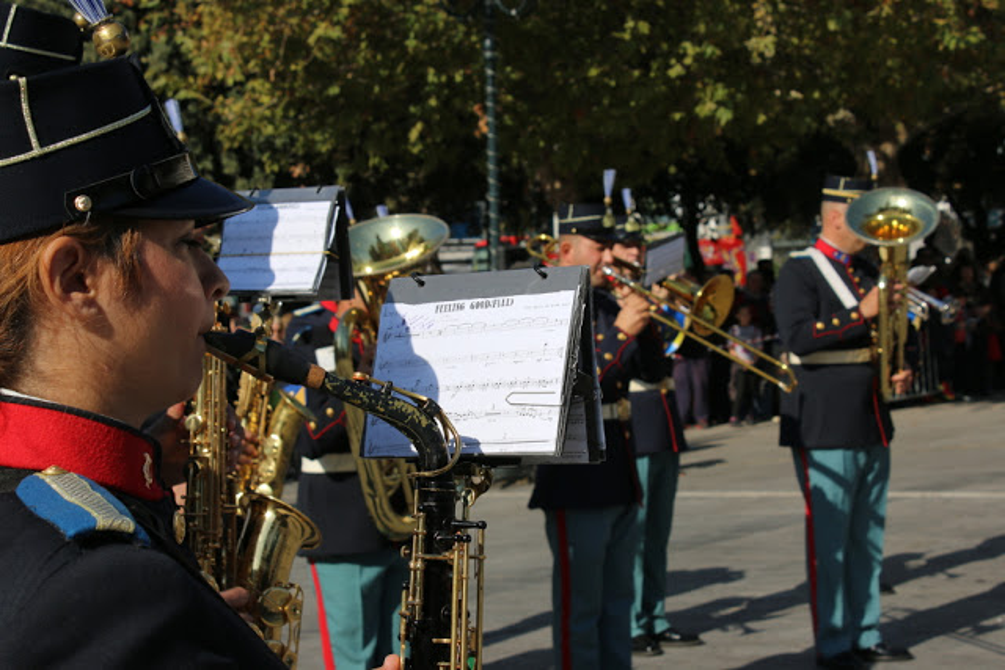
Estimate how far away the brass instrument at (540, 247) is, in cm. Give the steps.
Edge pixels: (525, 247), (559, 247)
True size ≈ 19.1 cm
Apparent size = 559 − 525 = 34 px
Focal length ≈ 1290 px
Distance from the camera = focal length × true size ÷ apparent size = 1290 × 19.1 ÷ 34 = 724.7 cm
